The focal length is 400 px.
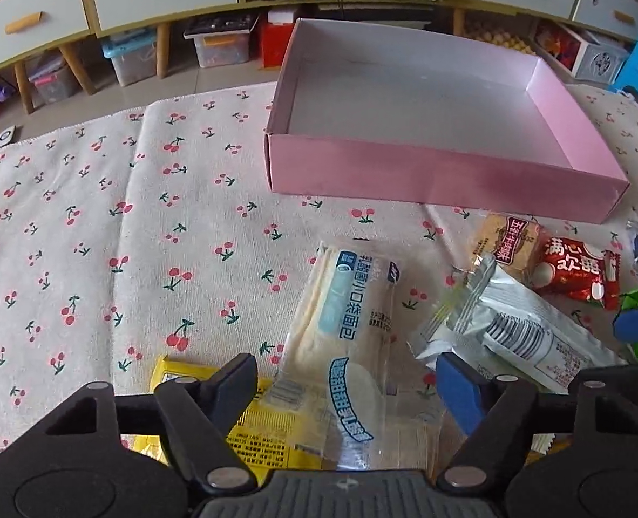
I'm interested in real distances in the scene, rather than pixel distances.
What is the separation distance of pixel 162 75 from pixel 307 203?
3.179ft

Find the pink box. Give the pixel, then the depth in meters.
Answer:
(436, 170), 0.229 meters

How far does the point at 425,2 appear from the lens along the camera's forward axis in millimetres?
895

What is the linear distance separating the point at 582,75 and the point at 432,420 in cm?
148.2

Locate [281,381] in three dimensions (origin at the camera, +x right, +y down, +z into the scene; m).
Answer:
(-0.015, 0.049, 0.156)

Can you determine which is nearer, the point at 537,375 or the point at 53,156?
the point at 537,375

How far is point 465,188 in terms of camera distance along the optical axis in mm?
240

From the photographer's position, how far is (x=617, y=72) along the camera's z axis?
1065 millimetres

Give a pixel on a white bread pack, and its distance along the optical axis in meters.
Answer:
(344, 326), 0.169 meters

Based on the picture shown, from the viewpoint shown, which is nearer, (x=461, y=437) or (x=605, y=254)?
(x=461, y=437)

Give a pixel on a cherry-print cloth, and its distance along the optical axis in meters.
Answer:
(80, 234), 0.234 meters

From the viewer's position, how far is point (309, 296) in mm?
186

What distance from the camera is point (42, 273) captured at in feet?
0.710

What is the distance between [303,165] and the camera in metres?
0.232

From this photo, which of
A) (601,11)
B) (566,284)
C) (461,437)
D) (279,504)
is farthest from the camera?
(601,11)

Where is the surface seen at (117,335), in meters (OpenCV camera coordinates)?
(-0.109, 0.040, 0.195)

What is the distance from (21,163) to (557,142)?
19.09 inches

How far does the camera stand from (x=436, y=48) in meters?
0.339

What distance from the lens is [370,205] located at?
0.249 m
